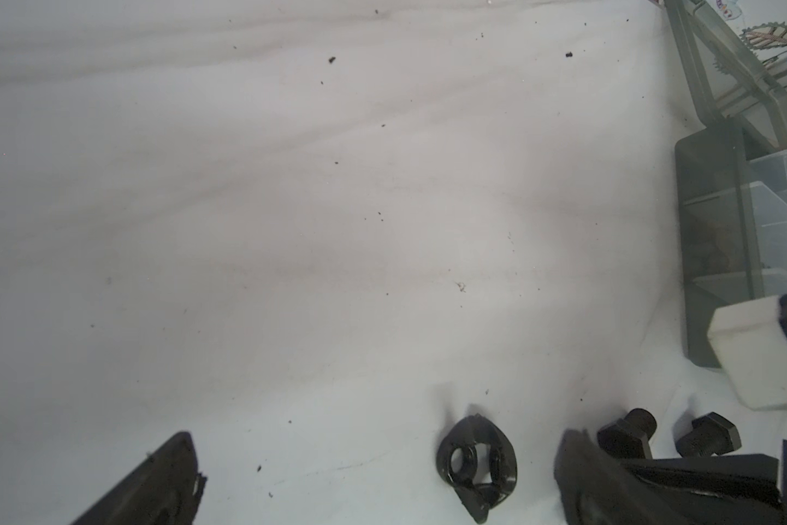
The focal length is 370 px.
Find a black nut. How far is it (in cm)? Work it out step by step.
Position in the image: (713, 436)
Endpoints: (676, 443), (736, 428)
Span in pixels = √((736 - 676)² + (443 - 428)²) = 62 px
Actual span ≈ 4.2 cm
Distance from the camera = focal length × actual span / span in pixels = 370 × 4.2 / 62 = 25.1 cm
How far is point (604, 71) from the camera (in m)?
0.307
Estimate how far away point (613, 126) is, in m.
0.298
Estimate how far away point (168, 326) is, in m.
0.129
